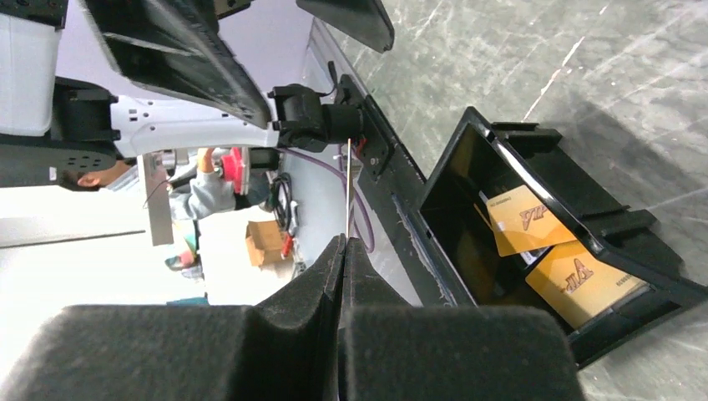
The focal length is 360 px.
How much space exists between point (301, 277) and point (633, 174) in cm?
25.8

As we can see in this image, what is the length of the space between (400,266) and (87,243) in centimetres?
346.4

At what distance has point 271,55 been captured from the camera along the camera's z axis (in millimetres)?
762

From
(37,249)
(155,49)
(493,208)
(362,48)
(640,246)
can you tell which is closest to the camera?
(155,49)

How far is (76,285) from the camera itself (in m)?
2.805

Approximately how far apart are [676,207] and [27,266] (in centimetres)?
382.1

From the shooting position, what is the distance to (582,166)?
0.281 meters

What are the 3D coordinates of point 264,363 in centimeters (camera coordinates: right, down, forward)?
(-1.1, 1.8, 4.0)

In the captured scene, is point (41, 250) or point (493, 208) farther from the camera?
point (41, 250)

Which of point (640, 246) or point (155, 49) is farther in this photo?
point (640, 246)

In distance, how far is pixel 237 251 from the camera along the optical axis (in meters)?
2.995

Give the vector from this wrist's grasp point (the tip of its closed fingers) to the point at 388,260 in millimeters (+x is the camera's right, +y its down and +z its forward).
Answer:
(48, 74, 401)

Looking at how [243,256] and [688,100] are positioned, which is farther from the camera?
[243,256]

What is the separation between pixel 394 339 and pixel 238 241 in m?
3.213

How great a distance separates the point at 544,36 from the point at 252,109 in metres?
0.265

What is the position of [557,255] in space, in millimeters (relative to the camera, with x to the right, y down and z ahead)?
(157, 45, 287)

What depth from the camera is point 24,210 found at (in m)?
2.662

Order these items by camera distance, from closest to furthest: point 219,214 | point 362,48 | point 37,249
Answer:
point 362,48
point 219,214
point 37,249

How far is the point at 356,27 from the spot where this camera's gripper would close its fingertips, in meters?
0.128

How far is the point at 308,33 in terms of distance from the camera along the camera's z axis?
0.758 meters

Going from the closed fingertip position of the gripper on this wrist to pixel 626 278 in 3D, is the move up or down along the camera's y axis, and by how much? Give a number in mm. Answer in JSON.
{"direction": "down", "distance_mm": 37}

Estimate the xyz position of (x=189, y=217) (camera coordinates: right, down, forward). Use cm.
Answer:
(-70.3, 7.7, 148.0)

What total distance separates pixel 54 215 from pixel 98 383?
3629 mm

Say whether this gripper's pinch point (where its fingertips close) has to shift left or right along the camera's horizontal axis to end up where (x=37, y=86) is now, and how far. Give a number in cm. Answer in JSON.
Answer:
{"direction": "left", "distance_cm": 27.4}

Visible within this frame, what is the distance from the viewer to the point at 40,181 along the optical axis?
81.2 cm

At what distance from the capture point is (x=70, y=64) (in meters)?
0.604

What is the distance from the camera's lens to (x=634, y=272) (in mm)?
197
